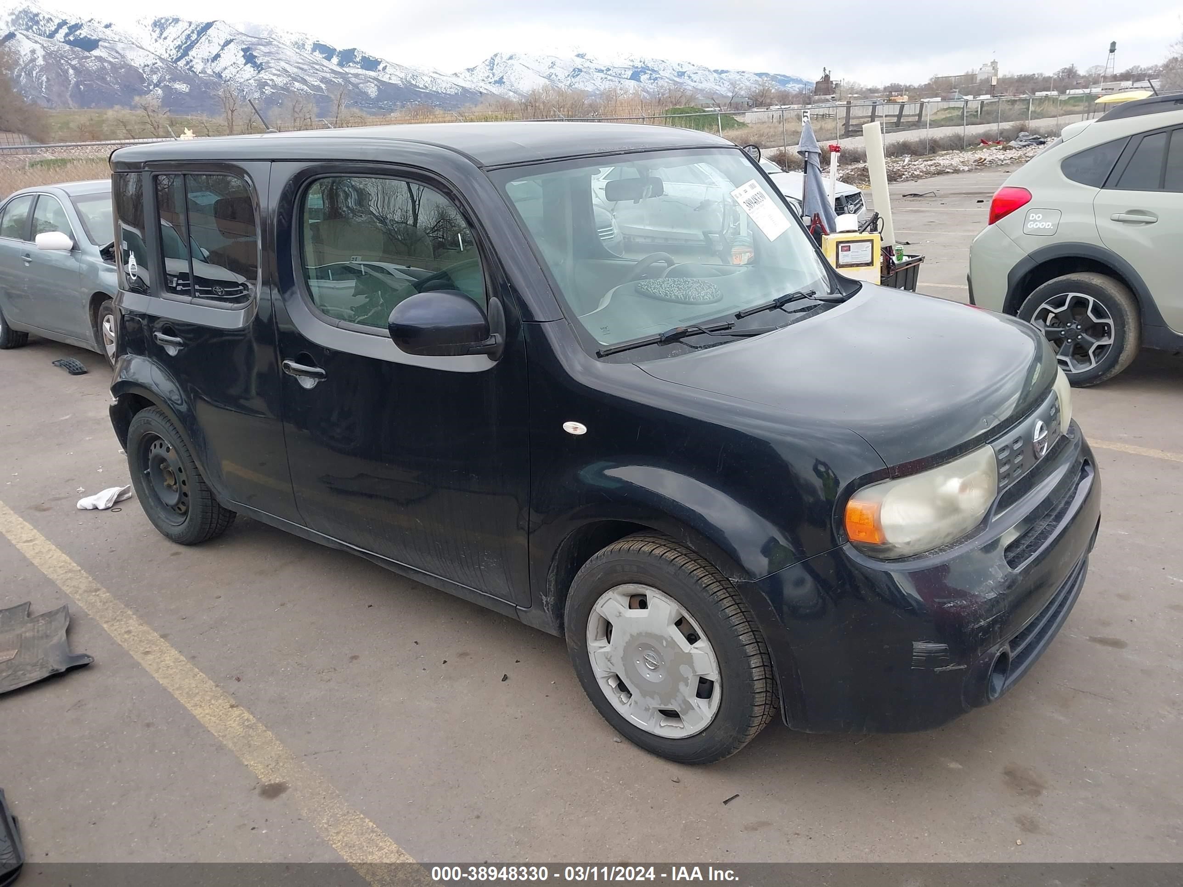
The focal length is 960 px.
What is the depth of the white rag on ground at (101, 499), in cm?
554.3
